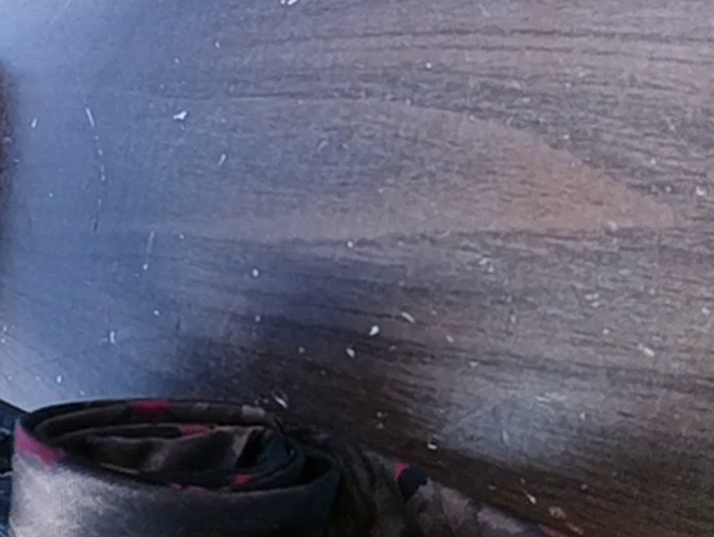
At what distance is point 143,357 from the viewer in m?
0.16

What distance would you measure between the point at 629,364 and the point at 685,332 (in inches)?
0.40

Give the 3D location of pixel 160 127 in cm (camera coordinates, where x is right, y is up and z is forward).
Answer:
(-5.9, 4.3, 16.9)

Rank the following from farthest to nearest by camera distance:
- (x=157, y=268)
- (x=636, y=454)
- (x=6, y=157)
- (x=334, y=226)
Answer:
(x=6, y=157) → (x=157, y=268) → (x=334, y=226) → (x=636, y=454)

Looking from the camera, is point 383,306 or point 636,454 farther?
point 383,306

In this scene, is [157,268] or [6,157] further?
[6,157]

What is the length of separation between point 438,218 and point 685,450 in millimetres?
60

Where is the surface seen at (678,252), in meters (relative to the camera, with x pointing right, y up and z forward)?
(0.050, 0.002, 0.083)

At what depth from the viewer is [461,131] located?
0.355ft

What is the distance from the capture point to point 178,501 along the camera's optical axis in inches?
3.17

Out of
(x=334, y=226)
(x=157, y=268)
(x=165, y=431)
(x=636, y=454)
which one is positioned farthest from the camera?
(x=157, y=268)

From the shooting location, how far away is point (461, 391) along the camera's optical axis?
101 mm

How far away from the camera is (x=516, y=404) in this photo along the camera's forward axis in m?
0.10

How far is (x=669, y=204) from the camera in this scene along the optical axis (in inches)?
3.32

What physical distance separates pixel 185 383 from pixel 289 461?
0.05m

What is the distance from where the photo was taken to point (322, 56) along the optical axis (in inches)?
5.23

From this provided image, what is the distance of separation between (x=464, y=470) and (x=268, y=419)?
4.0 centimetres

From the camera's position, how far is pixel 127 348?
0.534 ft

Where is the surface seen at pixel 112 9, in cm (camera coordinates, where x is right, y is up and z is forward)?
(-9.7, 10.3, 20.6)

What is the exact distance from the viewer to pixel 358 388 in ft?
0.38

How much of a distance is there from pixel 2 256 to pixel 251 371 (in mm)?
176

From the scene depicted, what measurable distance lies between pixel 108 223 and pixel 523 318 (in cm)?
13.8

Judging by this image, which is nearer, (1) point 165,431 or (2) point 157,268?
(1) point 165,431
